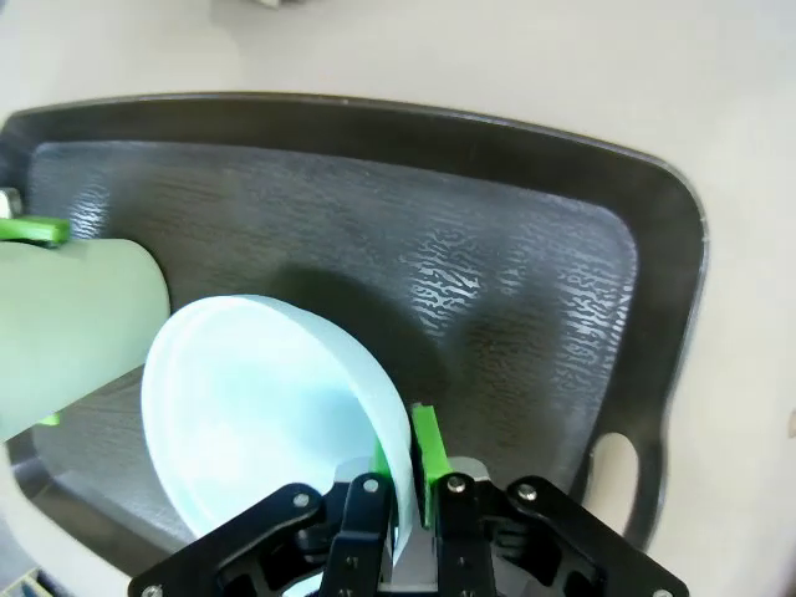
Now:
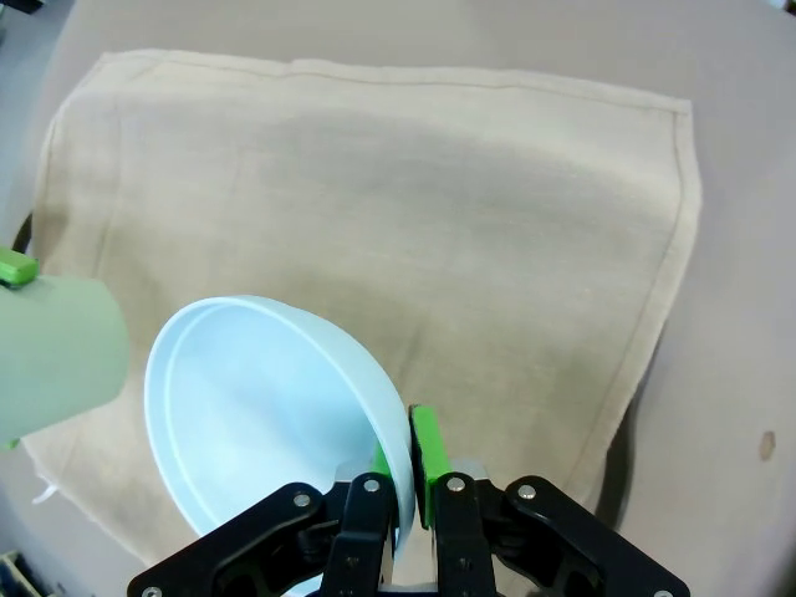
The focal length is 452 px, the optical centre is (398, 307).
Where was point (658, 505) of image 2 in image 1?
[688, 495]
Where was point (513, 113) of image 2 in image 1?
[502, 79]
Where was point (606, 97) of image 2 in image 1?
[608, 54]
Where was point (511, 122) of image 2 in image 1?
[502, 90]
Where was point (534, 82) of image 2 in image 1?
[523, 41]
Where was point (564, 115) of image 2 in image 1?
[562, 77]
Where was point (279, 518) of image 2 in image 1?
on the gripper
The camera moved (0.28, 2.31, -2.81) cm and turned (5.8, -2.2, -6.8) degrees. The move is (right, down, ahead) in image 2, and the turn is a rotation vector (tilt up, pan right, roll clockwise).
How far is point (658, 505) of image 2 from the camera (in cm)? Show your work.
Same point in image 1: (688, 495)
Lens distortion: too large to triangulate
Depth ≈ 18.1 cm
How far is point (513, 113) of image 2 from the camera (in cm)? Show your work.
Same point in image 1: (502, 79)
Lens distortion: too large to triangulate
Depth ≈ 19.2 cm
